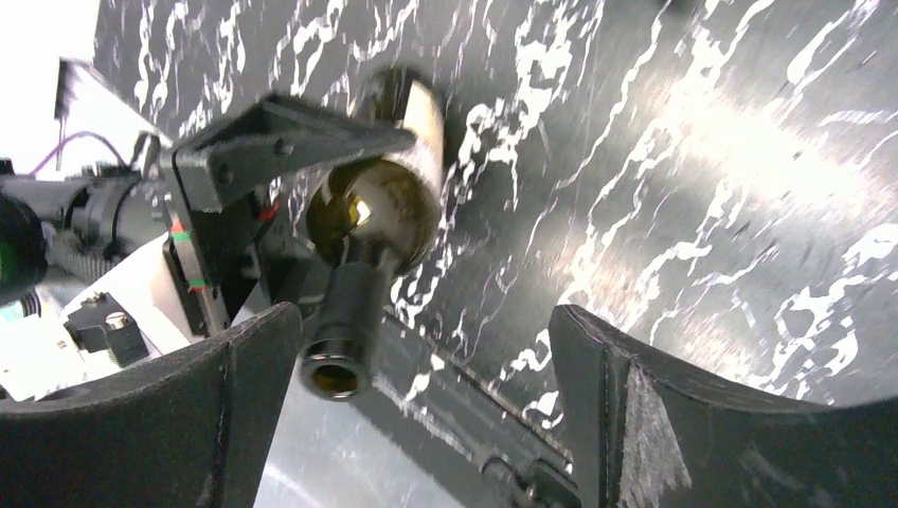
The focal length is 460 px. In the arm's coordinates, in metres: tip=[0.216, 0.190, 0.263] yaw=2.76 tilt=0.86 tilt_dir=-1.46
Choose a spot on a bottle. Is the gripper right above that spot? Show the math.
Bottle: at (372, 216)
Where the gripper would land: (585, 241)
Gap right in the image ≈ -0.074 m
Gap up in the image ≈ 0.026 m
Image right, in the arm's axes = (cos(yaw), sin(yaw)) = (cos(2.76), sin(2.76)) = (-0.928, 0.372)
Image up, in the arm's axes = (-sin(yaw), cos(yaw)) = (-0.372, -0.928)
Move = gap right × image right + gap up × image up = -0.074 × (-0.928, 0.372) + 0.026 × (-0.372, -0.928) = (0.059, -0.052) m
Target = tip + move = (0.216, 0.190) + (0.059, -0.052) = (0.275, 0.138) m
Length of the move = √(0.059² + (-0.052)²) = 0.079 m
Lined up (within 0.02 m)? 0.079 ≥ 0.02, so no
